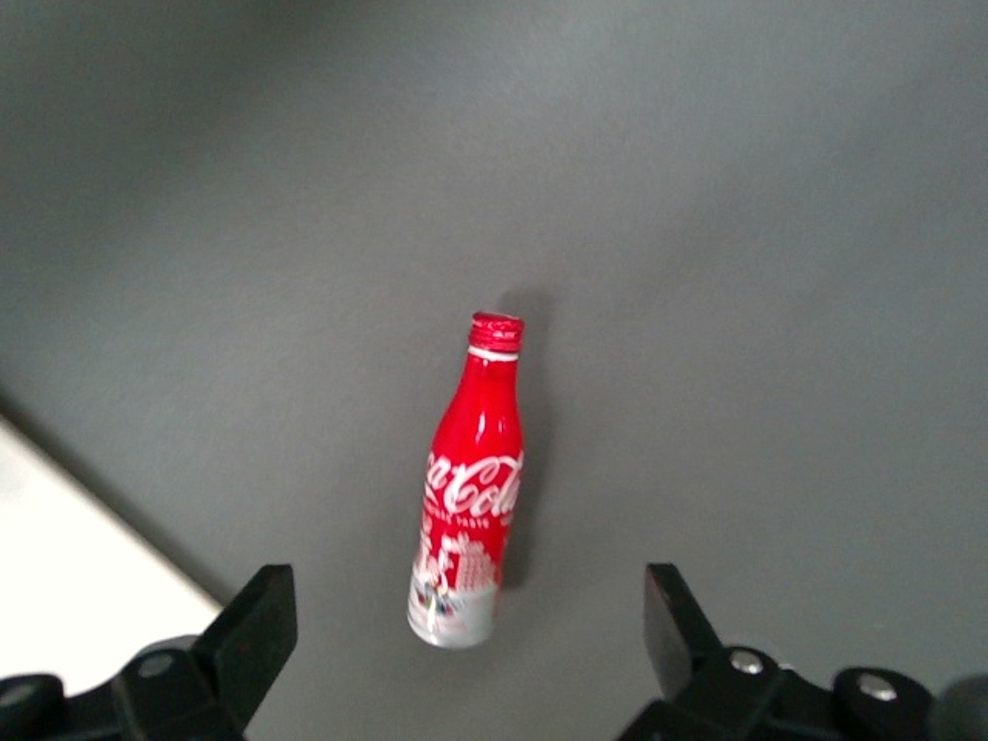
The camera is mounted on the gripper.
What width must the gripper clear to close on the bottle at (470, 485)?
about 4.6cm
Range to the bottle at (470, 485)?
about 29.3cm
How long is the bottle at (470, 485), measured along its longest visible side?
about 18.0cm
